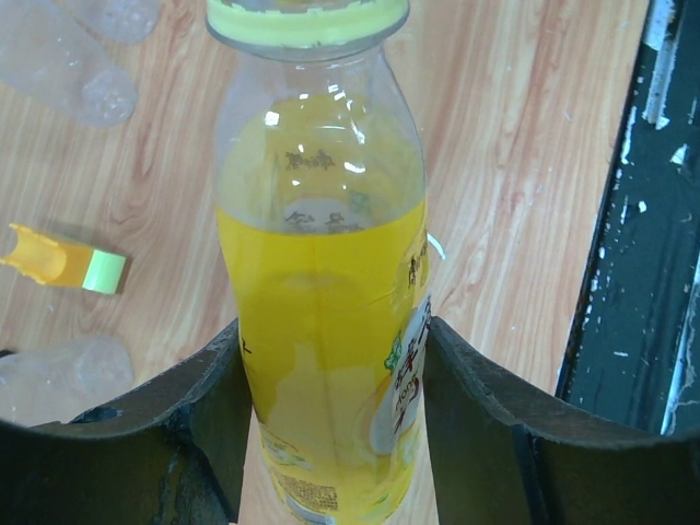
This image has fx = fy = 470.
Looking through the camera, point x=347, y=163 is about 0.09 m away.
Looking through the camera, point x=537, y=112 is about 0.35 m away.
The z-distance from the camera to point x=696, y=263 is 0.32 m.
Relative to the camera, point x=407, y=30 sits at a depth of 0.37 m.
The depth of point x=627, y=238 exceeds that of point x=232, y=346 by 0.22 m.
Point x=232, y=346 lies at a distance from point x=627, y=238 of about 0.32 m.
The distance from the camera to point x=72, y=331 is 0.40 m.
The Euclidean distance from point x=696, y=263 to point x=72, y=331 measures 0.48 m.
